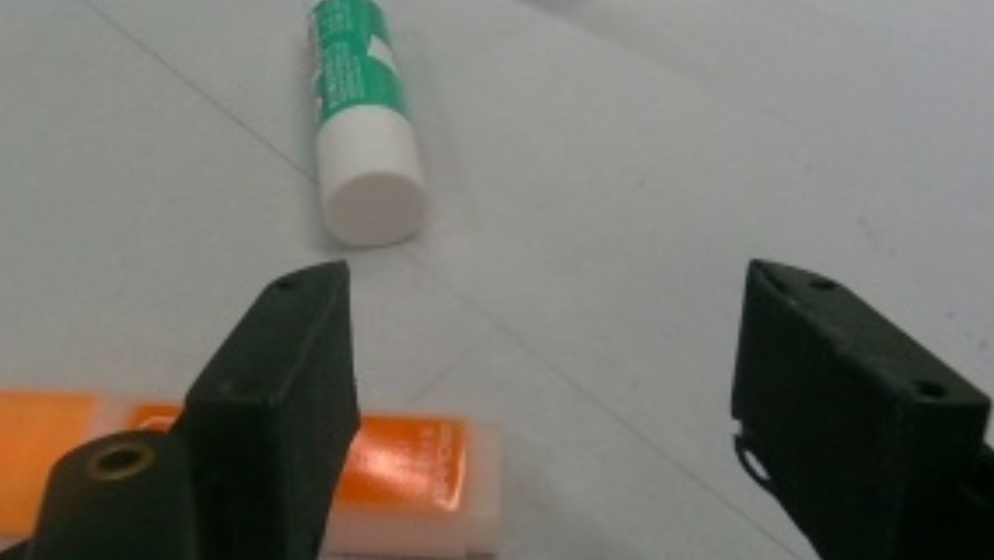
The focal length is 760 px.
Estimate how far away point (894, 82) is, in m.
0.229
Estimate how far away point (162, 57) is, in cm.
25.4
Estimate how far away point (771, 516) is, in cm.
14.7
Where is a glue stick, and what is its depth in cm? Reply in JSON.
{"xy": [372, 194], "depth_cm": 18.1}
